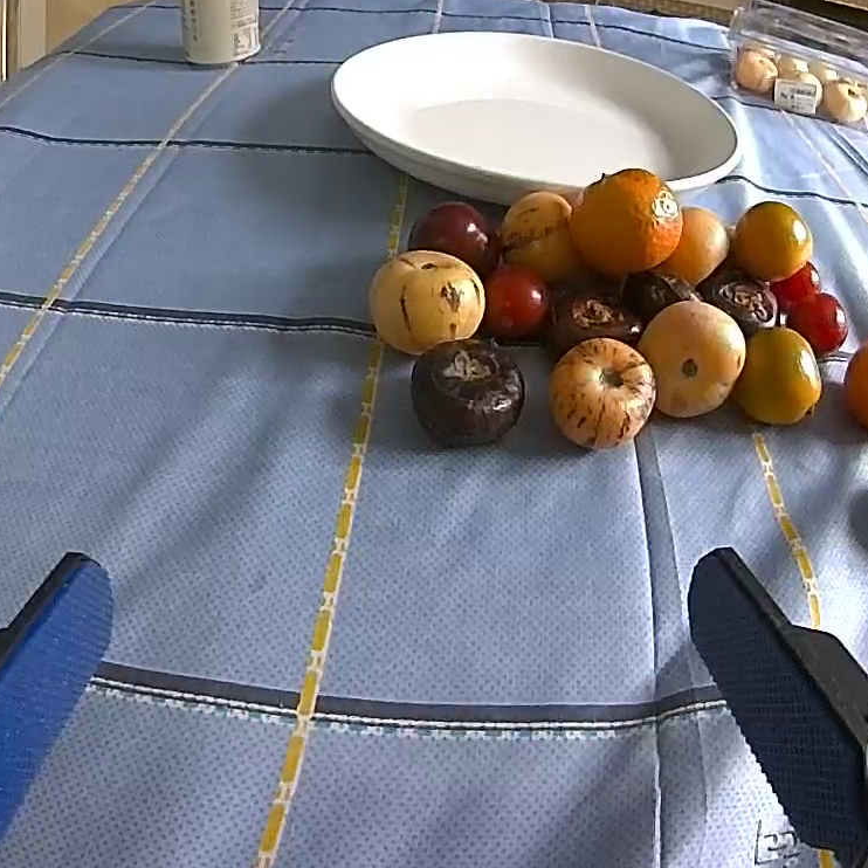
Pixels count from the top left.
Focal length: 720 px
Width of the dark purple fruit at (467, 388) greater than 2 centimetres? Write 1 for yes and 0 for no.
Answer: 1
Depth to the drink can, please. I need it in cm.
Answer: It's about 51 centimetres away.
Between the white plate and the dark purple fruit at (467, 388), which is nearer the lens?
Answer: the dark purple fruit
